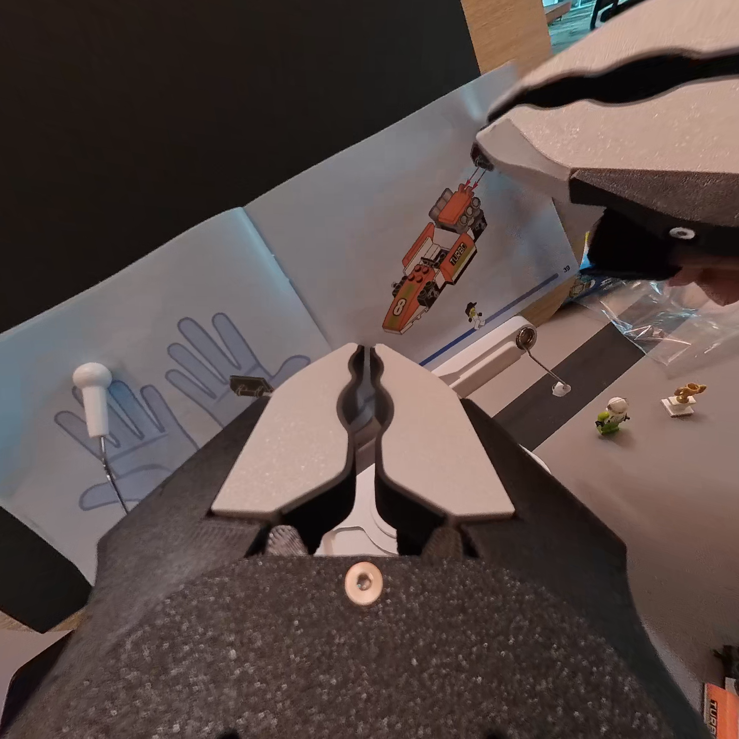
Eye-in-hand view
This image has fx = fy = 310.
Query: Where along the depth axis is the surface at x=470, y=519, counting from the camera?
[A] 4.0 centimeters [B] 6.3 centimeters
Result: B
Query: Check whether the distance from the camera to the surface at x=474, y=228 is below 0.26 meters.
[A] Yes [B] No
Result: A
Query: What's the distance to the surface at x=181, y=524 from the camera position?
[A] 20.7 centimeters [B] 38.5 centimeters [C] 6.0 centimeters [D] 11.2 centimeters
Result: C
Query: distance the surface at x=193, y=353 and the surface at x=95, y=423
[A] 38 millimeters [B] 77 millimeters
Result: A
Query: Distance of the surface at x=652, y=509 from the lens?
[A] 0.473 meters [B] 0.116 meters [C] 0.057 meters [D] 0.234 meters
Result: D
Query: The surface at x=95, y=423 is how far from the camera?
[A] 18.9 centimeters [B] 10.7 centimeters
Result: B
